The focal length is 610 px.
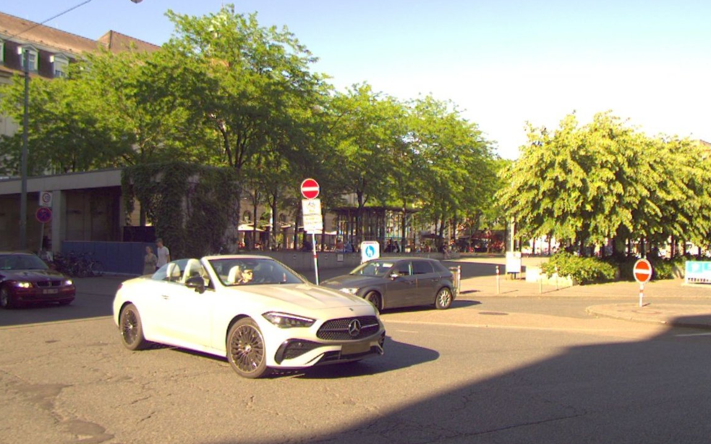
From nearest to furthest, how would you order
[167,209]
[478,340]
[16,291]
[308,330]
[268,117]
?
[308,330] → [478,340] → [16,291] → [167,209] → [268,117]

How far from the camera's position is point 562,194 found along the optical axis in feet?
86.5

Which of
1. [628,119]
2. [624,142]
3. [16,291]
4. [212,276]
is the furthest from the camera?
[628,119]

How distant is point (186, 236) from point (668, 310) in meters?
18.8

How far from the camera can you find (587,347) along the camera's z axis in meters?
9.68

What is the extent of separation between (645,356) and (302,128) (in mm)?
25313

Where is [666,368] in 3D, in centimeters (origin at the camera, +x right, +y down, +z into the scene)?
(388, 178, 792)

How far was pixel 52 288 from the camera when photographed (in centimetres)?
1522

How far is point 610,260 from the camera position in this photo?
29.4 metres

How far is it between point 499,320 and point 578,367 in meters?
6.05

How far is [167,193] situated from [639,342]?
66.3 feet

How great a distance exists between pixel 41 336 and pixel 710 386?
9.74 meters

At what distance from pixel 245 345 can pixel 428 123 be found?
43158 millimetres

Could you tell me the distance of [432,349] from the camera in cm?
883

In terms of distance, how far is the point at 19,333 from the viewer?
10502mm

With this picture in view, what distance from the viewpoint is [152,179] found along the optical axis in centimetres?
2672

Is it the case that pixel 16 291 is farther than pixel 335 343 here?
Yes

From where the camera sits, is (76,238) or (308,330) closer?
(308,330)

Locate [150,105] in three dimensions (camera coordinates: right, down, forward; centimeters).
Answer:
(-1108, -603, 3229)

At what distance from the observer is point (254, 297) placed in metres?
6.85

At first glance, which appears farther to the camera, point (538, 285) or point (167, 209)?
point (167, 209)

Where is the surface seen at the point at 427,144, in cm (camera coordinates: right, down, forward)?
(589, -618, 5161)

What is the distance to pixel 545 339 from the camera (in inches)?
416
